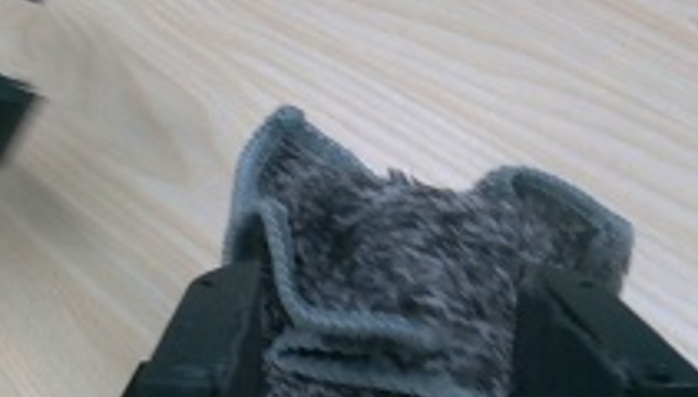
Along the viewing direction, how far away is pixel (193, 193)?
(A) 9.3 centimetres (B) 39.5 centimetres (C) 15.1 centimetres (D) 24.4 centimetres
D
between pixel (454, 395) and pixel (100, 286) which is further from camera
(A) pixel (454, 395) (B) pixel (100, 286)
B
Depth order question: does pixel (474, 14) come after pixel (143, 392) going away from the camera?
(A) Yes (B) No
A
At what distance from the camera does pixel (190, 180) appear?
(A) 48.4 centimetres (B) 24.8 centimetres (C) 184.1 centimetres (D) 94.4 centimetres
B
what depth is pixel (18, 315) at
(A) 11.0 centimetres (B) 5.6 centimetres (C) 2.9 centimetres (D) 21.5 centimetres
D
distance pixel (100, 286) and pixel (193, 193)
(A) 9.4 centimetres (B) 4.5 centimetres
B
